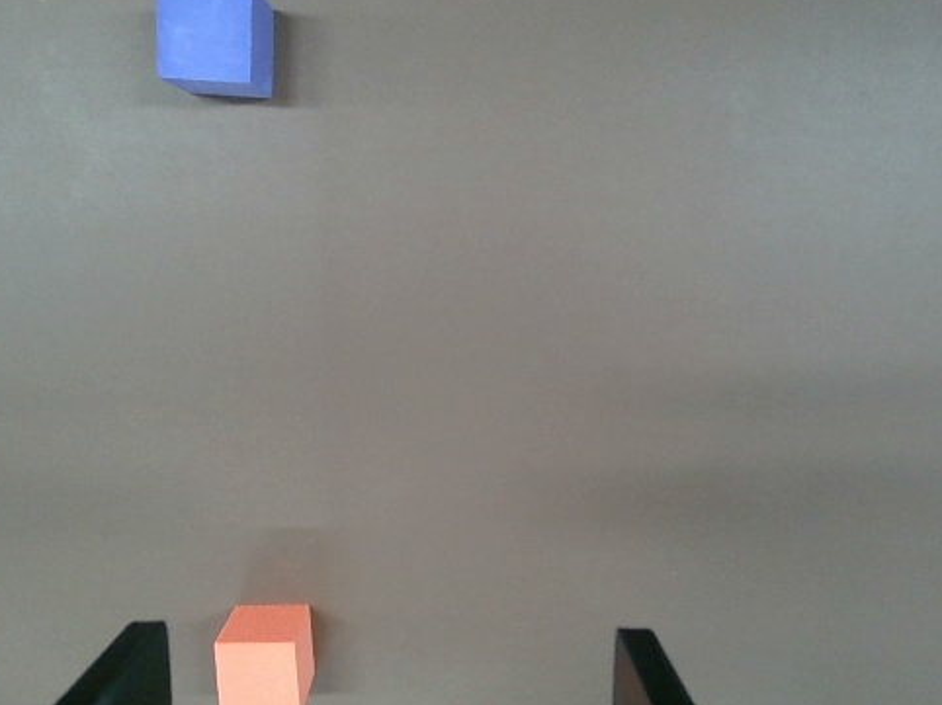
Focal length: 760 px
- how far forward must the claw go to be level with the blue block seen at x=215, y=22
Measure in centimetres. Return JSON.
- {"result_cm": 33.6}
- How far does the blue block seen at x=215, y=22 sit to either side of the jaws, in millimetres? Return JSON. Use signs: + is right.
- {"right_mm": -131}
